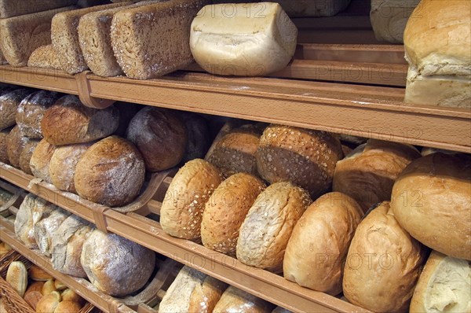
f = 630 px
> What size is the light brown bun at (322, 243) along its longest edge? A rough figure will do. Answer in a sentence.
Lengthwise, the light brown bun at (322, 243) comes in at around 0.19 metres.
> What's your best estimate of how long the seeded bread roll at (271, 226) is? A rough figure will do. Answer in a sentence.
In the real world, the longest dimension of the seeded bread roll at (271, 226) is about 0.19 metres.
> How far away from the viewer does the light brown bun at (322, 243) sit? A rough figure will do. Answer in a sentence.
Looking through the camera, the light brown bun at (322, 243) is about 1.20 metres away.
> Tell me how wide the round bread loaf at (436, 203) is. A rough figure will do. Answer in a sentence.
Edge to edge, the round bread loaf at (436, 203) spans 0.18 metres.
